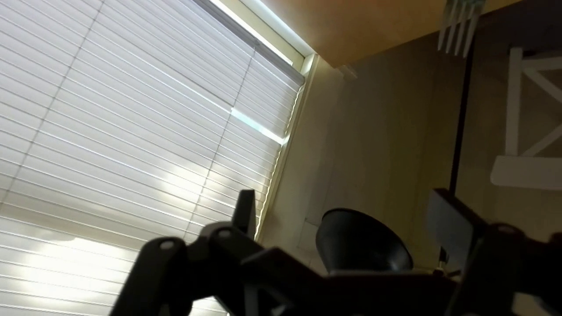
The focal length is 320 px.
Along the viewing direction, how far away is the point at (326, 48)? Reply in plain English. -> Measured from the camera, the point at (326, 48) is 88.4 centimetres away.
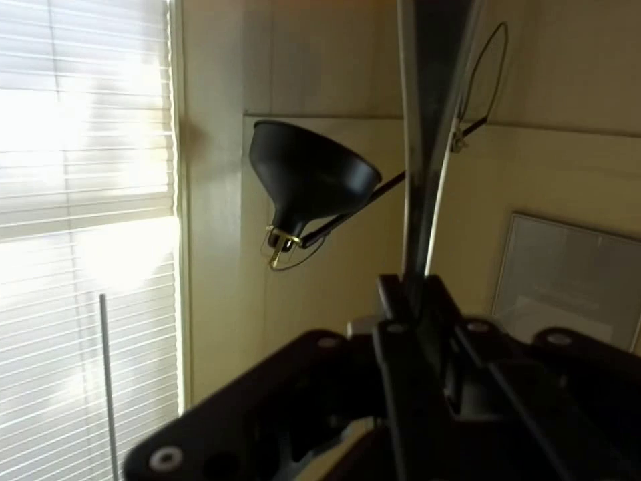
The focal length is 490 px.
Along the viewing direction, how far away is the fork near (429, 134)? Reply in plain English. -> Measured from the camera, the fork near (429, 134) is 13.0 centimetres away.
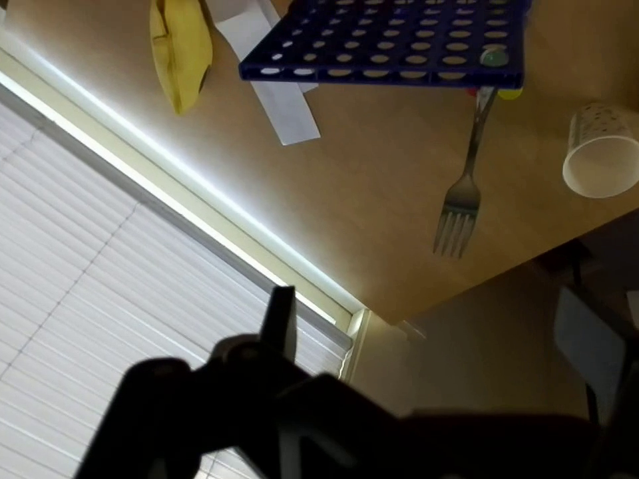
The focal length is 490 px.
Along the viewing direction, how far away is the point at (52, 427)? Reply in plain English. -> Measured from the camera, the point at (52, 427) is 65.4 centimetres away.
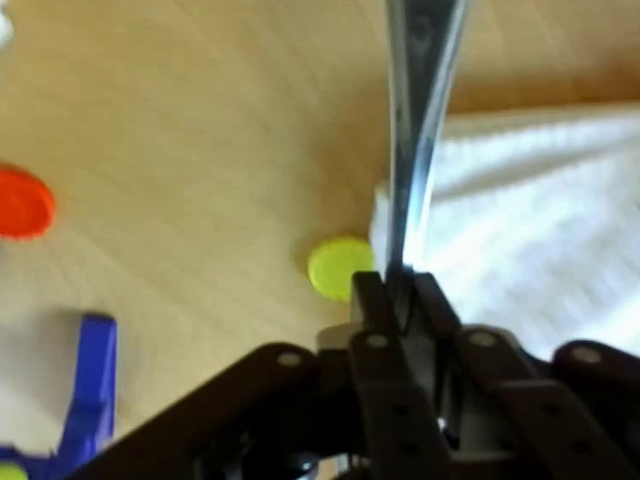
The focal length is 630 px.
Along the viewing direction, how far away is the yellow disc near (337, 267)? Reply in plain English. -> Measured from the camera, the yellow disc near (337, 267) is 25.5 centimetres away.
